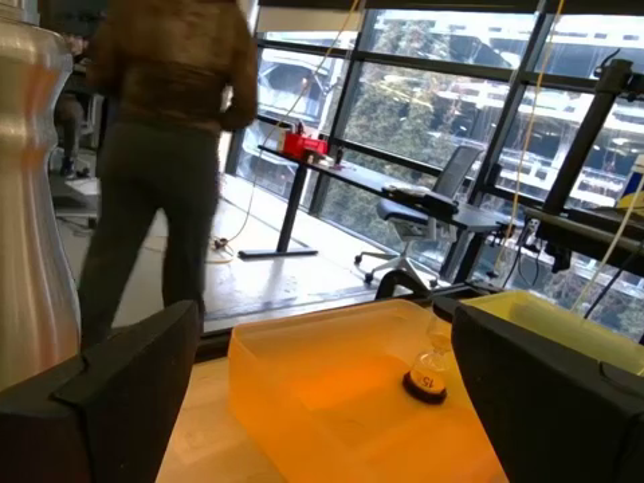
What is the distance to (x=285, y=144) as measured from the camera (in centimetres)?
273.0

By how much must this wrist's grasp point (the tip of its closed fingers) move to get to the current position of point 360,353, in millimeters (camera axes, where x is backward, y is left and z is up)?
(-370, -41, -103)

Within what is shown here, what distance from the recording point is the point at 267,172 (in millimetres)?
3975

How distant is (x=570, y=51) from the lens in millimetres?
2980

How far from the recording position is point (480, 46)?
3.377m

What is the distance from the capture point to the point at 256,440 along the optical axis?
1.069 ft

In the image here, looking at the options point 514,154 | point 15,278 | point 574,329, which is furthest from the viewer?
point 514,154

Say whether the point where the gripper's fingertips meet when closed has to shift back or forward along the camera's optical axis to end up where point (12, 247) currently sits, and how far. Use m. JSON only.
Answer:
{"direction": "forward", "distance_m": 0.023}

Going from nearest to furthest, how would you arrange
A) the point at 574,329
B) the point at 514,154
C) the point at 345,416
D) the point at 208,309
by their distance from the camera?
the point at 345,416 < the point at 574,329 < the point at 208,309 < the point at 514,154

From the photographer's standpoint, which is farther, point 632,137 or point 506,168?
point 506,168

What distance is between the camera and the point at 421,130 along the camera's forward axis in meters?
3.706

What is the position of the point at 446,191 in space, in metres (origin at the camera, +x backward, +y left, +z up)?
(-2.322, -0.637, 0.261)

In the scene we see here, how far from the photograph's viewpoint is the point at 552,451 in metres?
0.075

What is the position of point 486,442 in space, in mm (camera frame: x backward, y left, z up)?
(-415, -152, -187)

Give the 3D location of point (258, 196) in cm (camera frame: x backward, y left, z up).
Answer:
(-392.8, 58.8, 40.9)

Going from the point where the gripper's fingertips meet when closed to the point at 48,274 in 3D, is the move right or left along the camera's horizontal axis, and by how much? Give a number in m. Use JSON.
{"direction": "left", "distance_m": 0.096}

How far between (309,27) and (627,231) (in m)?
3.777

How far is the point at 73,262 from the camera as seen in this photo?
2.162 m

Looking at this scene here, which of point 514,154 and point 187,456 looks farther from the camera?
point 514,154

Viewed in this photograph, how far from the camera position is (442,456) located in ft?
1.233

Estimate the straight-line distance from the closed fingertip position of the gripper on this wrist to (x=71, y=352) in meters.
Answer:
0.110

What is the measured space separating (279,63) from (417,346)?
4.398m

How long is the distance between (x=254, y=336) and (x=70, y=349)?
0.662ft

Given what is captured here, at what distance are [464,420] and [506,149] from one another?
325.2 cm

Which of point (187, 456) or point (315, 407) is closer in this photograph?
point (187, 456)

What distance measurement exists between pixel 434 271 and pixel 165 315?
3623mm

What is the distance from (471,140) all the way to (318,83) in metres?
1.573
